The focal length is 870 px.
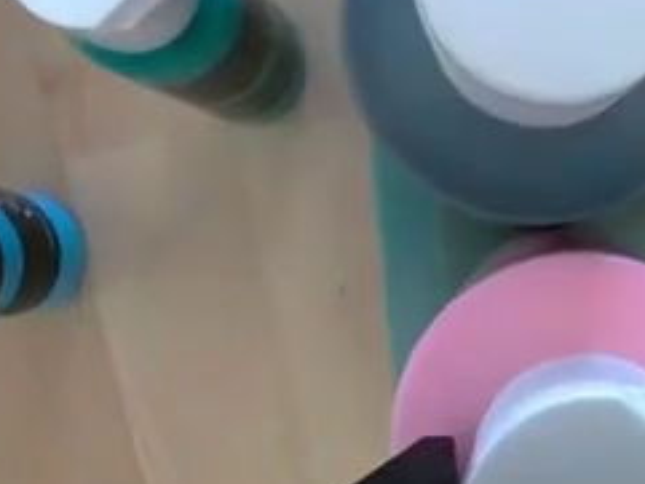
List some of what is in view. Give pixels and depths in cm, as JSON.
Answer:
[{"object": "pink paint bottle", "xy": [582, 415], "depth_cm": 7.8}, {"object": "dark grey bottle", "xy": [539, 65], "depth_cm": 7.8}]

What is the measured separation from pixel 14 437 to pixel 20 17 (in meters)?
0.117

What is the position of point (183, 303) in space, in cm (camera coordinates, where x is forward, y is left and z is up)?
(25.9, 3.7, -1.8)

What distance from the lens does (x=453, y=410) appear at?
0.106 meters

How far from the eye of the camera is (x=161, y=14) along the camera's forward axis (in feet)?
0.538

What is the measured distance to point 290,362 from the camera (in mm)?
253

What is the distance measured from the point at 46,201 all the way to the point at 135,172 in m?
0.024

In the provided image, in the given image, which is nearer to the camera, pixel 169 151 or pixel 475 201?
pixel 475 201

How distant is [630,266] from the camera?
10.2 centimetres

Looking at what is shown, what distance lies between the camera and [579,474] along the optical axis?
7.8 centimetres

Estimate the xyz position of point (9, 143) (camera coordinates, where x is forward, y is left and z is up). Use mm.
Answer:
(267, 83, 26)

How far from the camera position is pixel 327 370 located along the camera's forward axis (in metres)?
0.251

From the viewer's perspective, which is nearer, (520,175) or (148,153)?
(520,175)

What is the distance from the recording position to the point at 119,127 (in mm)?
261

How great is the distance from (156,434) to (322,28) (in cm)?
12.4

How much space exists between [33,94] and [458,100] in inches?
7.49

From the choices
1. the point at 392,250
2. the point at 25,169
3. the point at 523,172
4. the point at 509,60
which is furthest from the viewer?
the point at 25,169

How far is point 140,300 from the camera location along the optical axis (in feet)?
0.857
